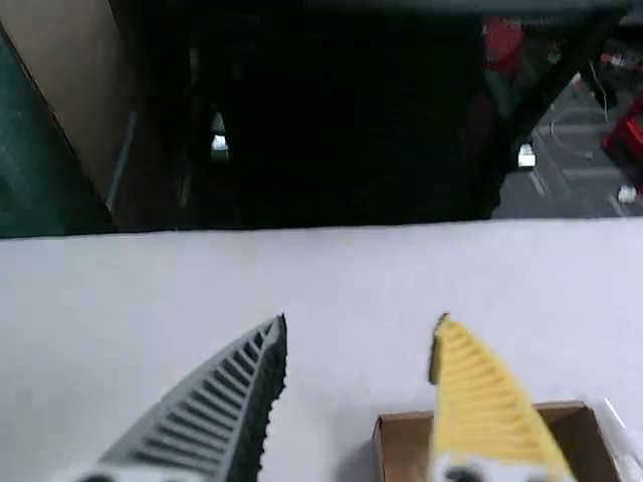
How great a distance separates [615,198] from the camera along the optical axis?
1.405 m

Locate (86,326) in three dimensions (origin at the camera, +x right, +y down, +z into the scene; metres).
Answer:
(-0.215, 0.076, 0.416)

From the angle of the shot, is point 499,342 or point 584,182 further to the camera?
point 584,182

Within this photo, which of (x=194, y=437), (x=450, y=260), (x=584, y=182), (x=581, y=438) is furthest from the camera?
(x=584, y=182)

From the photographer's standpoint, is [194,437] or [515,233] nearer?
[194,437]

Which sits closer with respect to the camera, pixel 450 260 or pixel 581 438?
pixel 581 438

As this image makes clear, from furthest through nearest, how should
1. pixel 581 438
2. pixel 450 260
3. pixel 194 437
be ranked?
pixel 450 260 > pixel 581 438 > pixel 194 437

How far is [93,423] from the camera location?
14.53 inches

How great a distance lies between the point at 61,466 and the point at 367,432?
0.782 feet

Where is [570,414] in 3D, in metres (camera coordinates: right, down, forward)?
(0.176, 0.122, 0.324)

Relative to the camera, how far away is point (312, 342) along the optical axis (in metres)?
0.401

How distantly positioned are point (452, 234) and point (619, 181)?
128.7 centimetres

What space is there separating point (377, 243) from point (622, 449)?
0.257 metres

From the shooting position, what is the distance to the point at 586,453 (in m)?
0.313

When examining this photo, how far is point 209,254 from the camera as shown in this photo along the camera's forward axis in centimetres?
45.8

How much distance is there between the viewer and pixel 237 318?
41.6 centimetres

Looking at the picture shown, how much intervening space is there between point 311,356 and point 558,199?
127.7cm

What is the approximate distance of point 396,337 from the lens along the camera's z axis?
399 millimetres

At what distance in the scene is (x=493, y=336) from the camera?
392 millimetres

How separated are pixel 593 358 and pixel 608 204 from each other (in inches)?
48.29

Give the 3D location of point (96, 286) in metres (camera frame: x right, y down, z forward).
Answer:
(-0.219, 0.042, 0.441)

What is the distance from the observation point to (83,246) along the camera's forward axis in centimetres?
47.0

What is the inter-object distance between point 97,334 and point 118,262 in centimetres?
7.8
